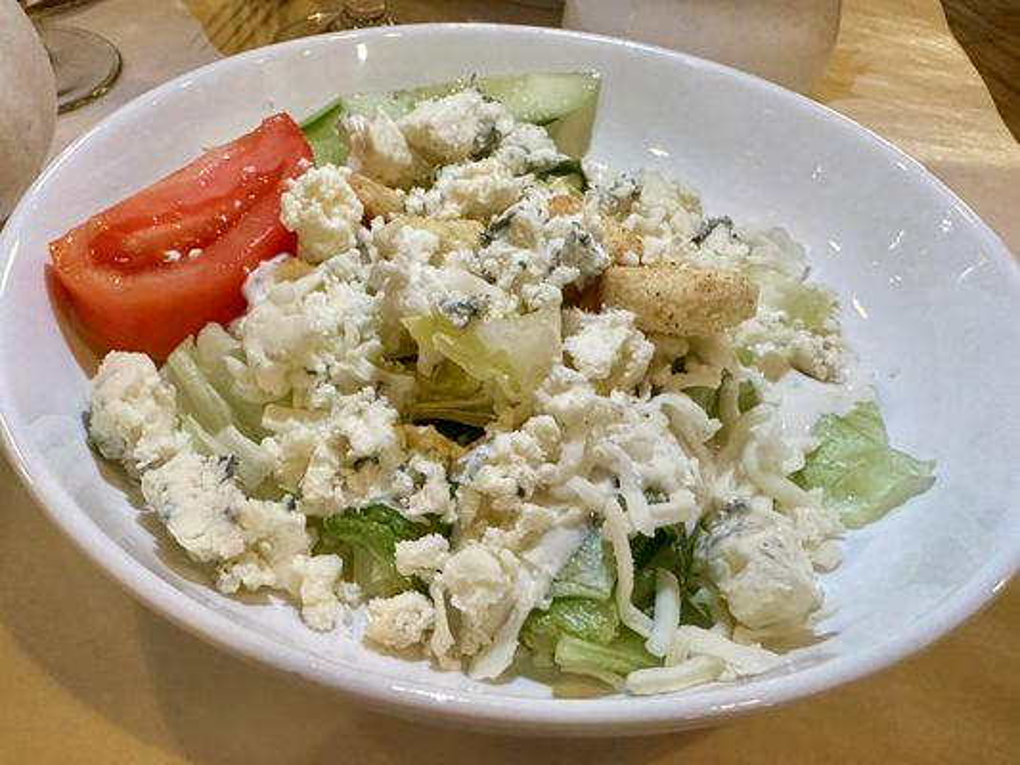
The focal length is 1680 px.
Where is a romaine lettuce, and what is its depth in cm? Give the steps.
Pixel: (492, 349)
Endpoints: (414, 339), (559, 354)
Size in the image = √((559 - 414)² + (354 - 339)²) = 146 px
Real size ≈ 2.9 cm
Distance from the camera = focal length × real size / size in the image = 1680 × 2.9 / 146 = 33.4 cm
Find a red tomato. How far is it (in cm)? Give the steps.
Pixel: (175, 224)
Endpoints: (83, 326), (307, 142)
Size in the image = √((307 - 83)² + (326 - 142)²) = 290 px
Real size ≈ 6.2 cm
Distance from the camera = focal length × real size / size in the image = 1680 × 6.2 / 290 = 35.9 cm
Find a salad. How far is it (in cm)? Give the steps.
Pixel: (481, 387)
Endpoints: (52, 249), (879, 517)
Size in the image = √((879 - 52)² + (517 - 249)²) = 869 px
Real size ≈ 17.5 cm
Distance from the camera = focal length × real size / size in the image = 1680 × 17.5 / 869 = 33.8 cm
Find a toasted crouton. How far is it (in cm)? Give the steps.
Pixel: (680, 297)
Endpoints: (599, 291), (756, 305)
Size in the image = √((756 - 599)² + (305 - 291)²) = 158 px
Real size ≈ 3.2 cm
Distance from the camera = focal length × real size / size in the image = 1680 × 3.2 / 158 = 34.0 cm
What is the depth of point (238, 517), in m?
0.32
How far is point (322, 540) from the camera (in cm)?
32.6
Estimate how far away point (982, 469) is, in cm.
34.6
